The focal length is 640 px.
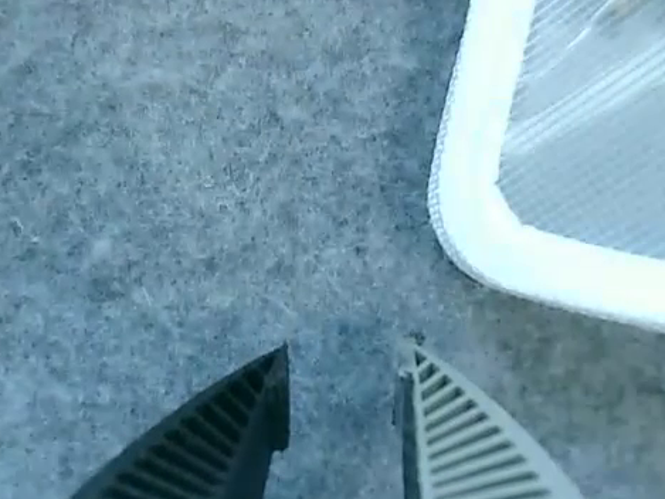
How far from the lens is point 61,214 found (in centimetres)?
15.4

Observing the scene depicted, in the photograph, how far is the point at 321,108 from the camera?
0.144 m

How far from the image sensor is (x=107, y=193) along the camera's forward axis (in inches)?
5.98

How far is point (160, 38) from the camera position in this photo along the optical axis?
0.154 metres

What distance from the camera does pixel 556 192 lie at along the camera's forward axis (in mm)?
132

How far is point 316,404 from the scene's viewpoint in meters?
0.136

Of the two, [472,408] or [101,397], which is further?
[101,397]

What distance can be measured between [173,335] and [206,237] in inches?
0.93

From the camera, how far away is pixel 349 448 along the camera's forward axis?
13.4 cm

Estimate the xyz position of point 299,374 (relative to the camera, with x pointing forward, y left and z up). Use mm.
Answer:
(138, 7, -27)

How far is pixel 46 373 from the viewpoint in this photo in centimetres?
14.9

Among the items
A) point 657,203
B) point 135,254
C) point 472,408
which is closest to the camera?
point 472,408

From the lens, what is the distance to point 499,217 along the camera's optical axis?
0.383ft

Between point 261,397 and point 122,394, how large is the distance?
4.6 centimetres

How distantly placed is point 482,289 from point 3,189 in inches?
4.65

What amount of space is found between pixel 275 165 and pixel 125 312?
0.161 feet

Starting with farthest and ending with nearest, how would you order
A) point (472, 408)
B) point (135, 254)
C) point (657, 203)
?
1. point (135, 254)
2. point (657, 203)
3. point (472, 408)

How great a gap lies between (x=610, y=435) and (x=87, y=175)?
0.420ft

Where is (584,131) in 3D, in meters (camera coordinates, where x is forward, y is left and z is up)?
(0.133, -0.051, 0.024)

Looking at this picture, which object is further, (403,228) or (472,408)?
(403,228)

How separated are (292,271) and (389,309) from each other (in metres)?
0.023

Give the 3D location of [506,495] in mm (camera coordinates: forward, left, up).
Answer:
(88, -24, -33)
